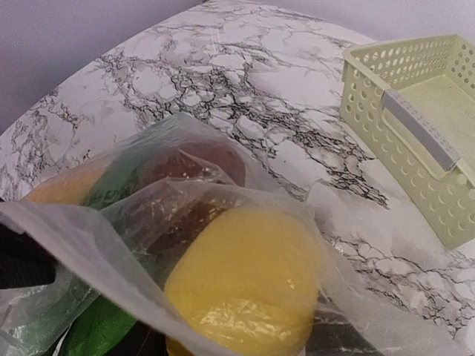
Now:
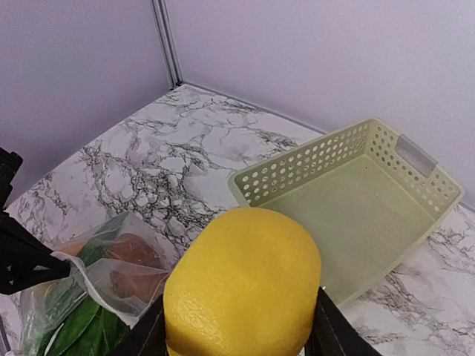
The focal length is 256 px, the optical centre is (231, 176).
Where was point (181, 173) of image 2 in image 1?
[242, 69]
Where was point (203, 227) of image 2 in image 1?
[289, 128]
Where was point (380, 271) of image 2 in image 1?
out of view
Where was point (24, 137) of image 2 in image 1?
[24, 48]
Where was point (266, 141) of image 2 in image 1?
[339, 46]
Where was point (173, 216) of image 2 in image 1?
[242, 116]
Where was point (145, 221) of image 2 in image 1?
[200, 122]
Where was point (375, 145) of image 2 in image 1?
[457, 65]
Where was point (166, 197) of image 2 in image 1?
[227, 94]
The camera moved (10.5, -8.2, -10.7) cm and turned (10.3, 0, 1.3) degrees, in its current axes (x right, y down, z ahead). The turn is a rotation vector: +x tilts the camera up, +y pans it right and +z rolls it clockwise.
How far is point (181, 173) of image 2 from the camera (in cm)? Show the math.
In image 1: (242, 69)
Lens distortion: too large to triangulate
Depth ≈ 46.7 cm
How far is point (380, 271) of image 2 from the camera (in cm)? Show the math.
In image 1: out of view, so can't triangulate
Depth ≈ 28.9 cm
